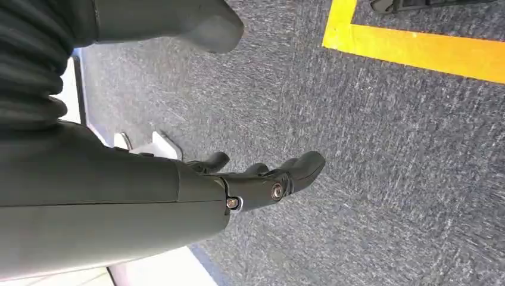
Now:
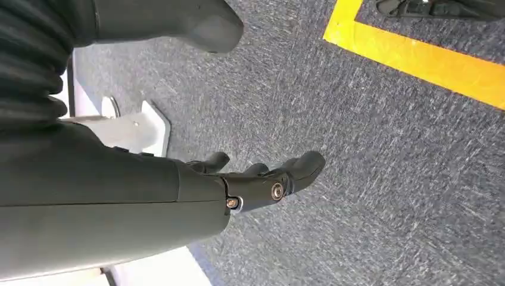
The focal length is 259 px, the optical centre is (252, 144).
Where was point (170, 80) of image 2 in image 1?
[177, 108]
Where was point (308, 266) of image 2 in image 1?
[339, 280]
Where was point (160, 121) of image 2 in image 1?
[171, 149]
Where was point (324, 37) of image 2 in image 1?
[323, 44]
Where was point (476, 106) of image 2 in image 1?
[493, 88]
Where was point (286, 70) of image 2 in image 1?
[289, 82]
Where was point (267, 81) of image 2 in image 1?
[272, 95]
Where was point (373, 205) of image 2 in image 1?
[399, 207]
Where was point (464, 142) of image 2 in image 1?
[487, 127]
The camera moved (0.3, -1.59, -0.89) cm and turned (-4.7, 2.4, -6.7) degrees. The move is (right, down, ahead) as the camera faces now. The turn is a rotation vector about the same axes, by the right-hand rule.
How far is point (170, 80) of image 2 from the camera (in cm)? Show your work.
In image 1: (177, 108)
Lens distortion: small
With the camera's turn undone = (177, 108) rotated by (4.7, -2.4, 6.7) degrees = (170, 76)
Disparity in y = 76 - 80 = -4 px, too small to triangulate
Depth by eye ≈ 118.5 cm
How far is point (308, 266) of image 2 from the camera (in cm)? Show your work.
In image 1: (339, 280)
Lens distortion: small
With the camera's turn undone = (339, 280) rotated by (4.7, -2.4, 6.7) degrees = (310, 261)
Disparity in y = 261 - 266 = -5 px, too small to triangulate
Depth by eye ≈ 75.3 cm
